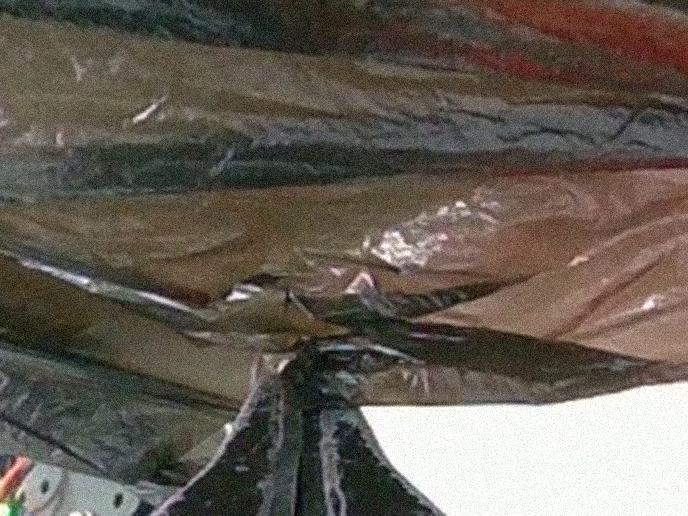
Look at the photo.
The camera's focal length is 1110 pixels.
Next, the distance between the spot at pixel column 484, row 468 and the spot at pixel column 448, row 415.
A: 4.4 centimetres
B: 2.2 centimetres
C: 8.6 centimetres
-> B
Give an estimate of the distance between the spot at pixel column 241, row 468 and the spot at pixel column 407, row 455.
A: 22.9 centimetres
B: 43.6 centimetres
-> A
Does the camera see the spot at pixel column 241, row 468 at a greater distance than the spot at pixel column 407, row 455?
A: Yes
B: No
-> B
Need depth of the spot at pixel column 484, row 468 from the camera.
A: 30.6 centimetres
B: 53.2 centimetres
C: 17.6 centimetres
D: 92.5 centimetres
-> A
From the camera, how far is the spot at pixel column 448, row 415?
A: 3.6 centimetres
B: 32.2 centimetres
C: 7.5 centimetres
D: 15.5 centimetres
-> B
